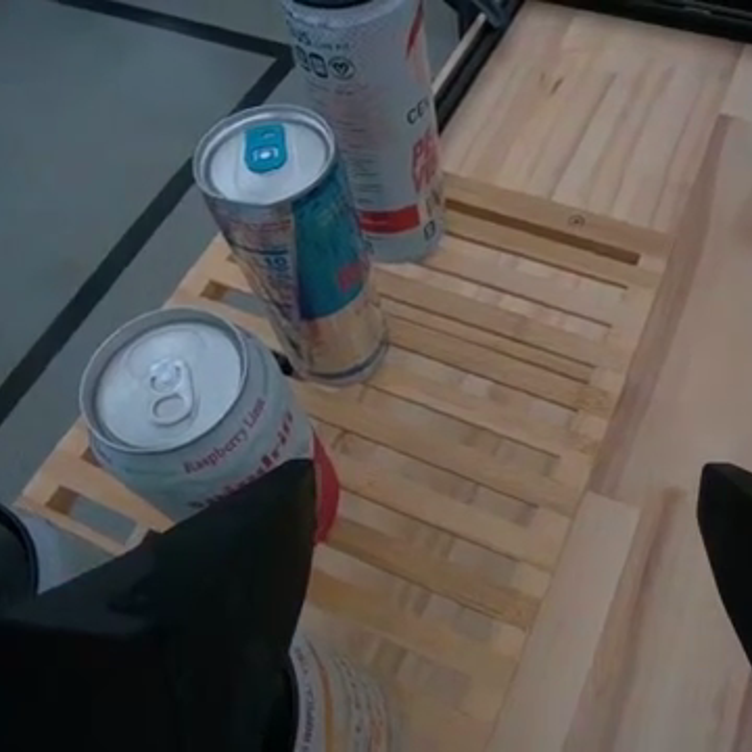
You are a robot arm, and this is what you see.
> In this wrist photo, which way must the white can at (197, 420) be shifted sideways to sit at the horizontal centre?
Right
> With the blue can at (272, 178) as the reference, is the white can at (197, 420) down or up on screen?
Down
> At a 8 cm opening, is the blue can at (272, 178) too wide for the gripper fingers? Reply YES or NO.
NO
